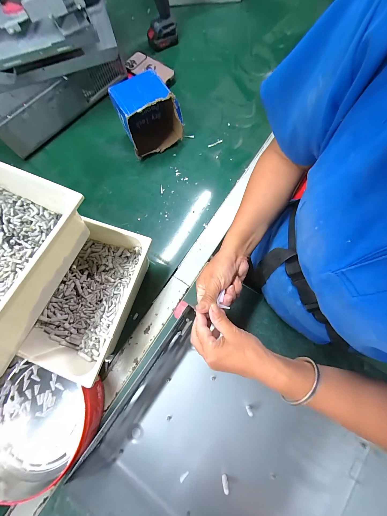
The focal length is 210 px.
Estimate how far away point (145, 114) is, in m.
0.50
